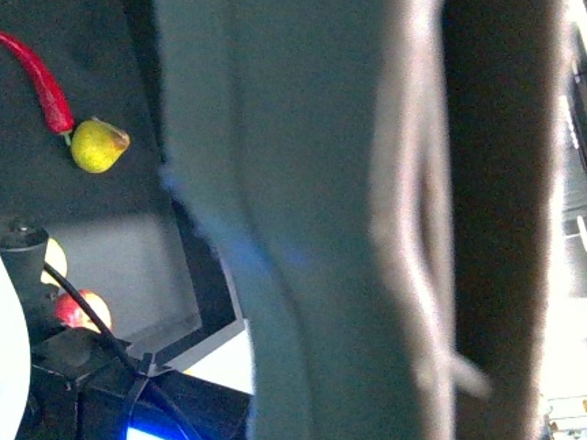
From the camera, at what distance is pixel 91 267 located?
2.326ft

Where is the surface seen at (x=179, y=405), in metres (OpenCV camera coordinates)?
(-0.065, 0.105, 0.311)

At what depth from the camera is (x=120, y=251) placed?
0.765m

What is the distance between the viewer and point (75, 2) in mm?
791

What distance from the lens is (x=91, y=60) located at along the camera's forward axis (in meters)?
0.798

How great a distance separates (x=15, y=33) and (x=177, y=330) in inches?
18.69

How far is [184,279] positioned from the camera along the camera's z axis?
887 millimetres

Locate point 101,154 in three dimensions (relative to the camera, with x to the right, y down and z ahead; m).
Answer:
(-0.257, -0.087, 0.719)

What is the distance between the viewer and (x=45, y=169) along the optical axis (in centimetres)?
67.1

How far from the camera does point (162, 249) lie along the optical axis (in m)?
0.853

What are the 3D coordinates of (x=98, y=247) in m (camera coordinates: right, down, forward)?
(-0.263, 0.037, 0.730)

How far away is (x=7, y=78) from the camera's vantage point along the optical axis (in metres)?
0.645

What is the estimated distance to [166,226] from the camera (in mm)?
878
